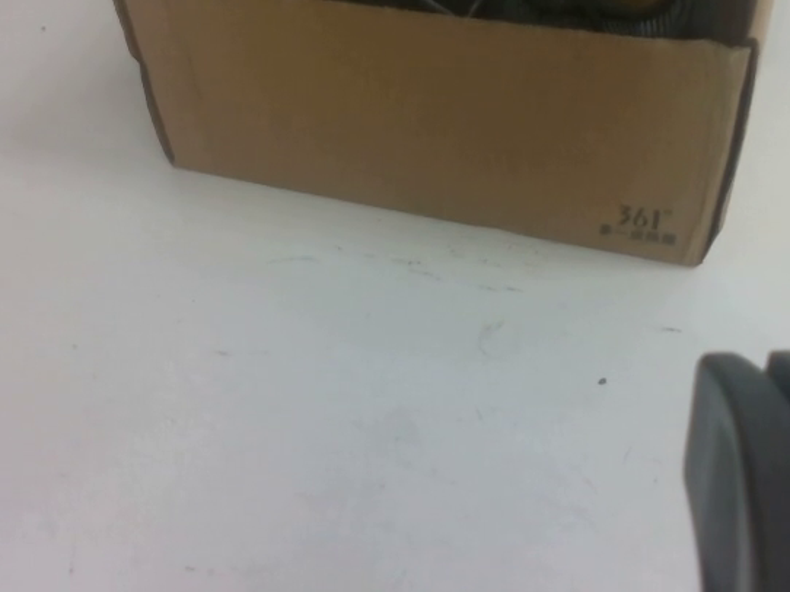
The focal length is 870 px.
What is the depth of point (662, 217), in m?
0.435
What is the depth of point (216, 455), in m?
0.380
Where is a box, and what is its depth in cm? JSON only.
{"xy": [585, 139], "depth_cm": 41.8}
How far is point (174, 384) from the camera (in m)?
0.410
